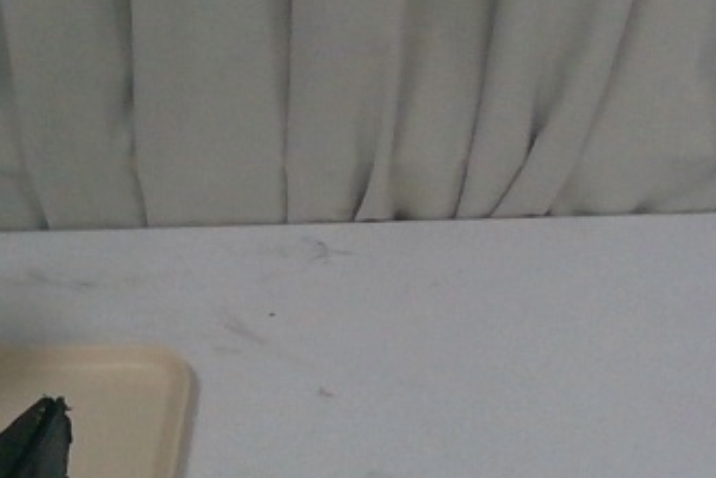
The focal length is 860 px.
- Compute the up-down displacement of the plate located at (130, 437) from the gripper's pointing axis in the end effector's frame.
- 25.5 centimetres down.
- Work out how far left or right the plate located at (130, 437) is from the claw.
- 10.4 centimetres left.
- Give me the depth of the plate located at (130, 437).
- 44.4 centimetres.
